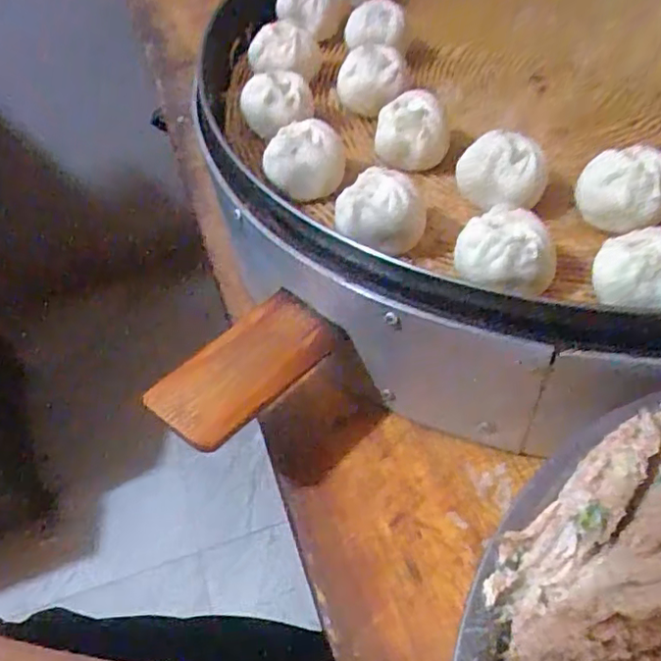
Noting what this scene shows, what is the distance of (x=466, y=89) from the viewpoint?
377mm

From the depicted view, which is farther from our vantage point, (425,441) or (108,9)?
(108,9)

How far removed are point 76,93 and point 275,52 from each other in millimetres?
478

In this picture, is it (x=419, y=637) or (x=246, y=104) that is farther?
(x=246, y=104)

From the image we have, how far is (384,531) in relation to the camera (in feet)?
0.95

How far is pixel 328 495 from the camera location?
0.30 meters

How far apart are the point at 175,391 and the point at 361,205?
118 mm

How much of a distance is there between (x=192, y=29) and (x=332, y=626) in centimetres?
68.0

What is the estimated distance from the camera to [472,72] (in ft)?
1.26

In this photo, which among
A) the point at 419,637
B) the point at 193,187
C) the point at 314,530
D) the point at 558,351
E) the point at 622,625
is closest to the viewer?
the point at 622,625

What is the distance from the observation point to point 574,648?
0.561 feet

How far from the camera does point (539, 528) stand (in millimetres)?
195

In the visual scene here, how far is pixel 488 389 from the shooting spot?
271mm

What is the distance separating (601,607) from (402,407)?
15.3 centimetres

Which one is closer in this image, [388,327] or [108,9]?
[388,327]

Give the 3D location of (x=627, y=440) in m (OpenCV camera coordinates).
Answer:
(0.097, 0.036, 0.201)

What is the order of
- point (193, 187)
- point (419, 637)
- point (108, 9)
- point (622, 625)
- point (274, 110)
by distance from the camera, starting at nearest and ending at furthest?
point (622, 625), point (419, 637), point (274, 110), point (193, 187), point (108, 9)

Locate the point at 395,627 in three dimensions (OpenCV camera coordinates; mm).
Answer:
(28, 127, 263)

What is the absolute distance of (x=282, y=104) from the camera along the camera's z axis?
0.34m

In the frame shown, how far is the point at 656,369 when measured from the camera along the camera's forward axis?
230 mm

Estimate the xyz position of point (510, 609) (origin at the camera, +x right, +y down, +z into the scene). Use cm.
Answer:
(5.5, 8.6, 18.9)

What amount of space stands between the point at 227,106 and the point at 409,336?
197 mm

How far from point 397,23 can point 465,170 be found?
0.435 feet
